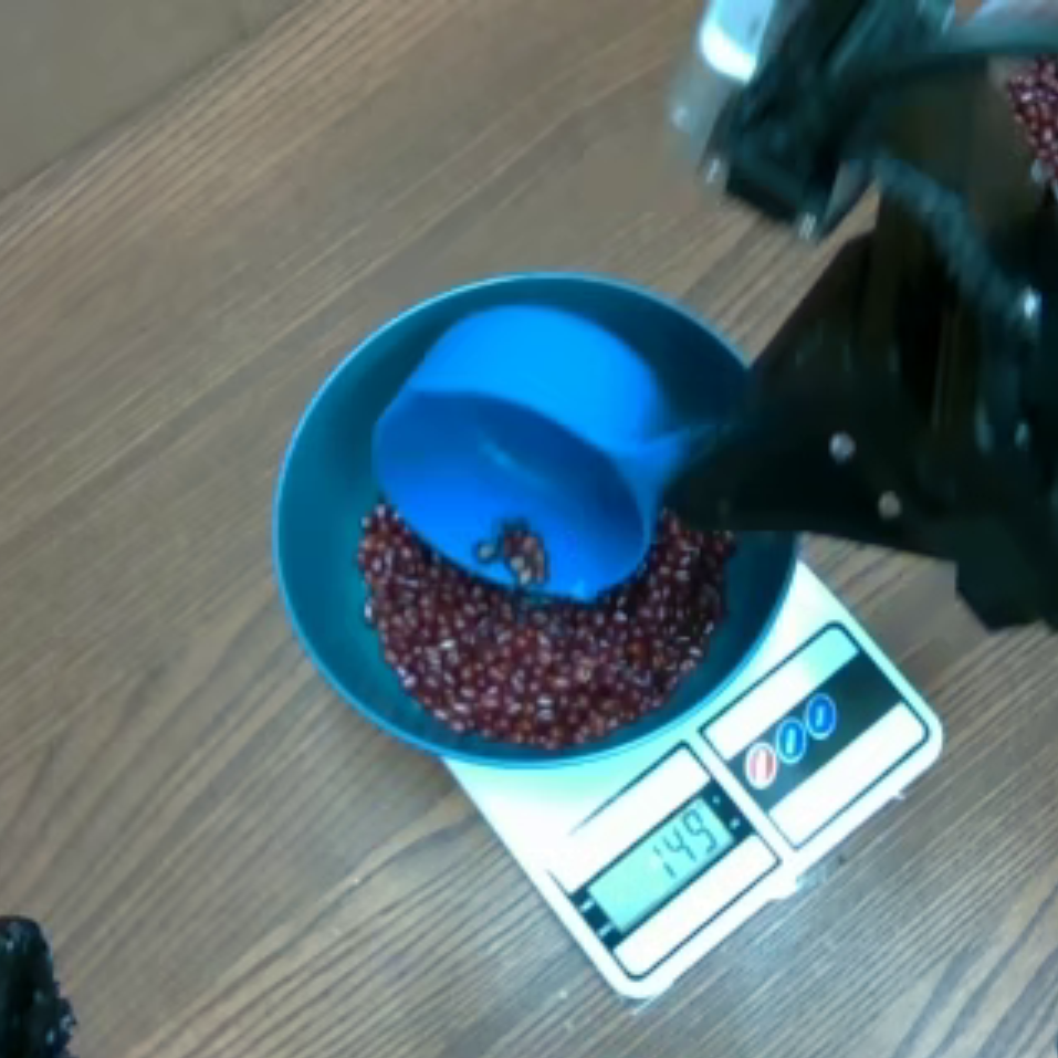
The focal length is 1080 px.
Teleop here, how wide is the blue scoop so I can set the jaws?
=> 8.0 cm
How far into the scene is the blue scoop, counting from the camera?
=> 29.6 cm
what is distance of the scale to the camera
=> 38.8 cm
